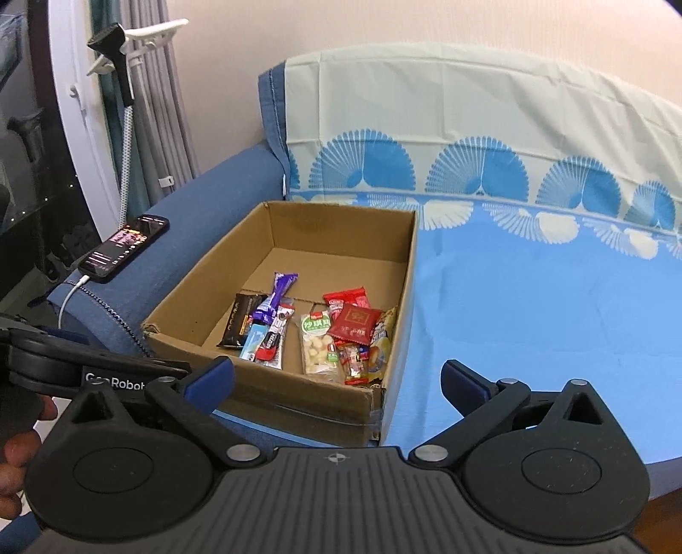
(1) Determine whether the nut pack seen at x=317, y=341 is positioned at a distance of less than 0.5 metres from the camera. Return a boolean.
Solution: true
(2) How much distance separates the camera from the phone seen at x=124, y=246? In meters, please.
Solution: 0.383 metres
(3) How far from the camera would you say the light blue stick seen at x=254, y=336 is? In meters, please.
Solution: 0.400 metres
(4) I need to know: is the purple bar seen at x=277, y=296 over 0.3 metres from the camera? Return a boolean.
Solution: true
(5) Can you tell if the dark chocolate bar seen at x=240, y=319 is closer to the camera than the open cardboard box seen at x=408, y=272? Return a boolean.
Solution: false
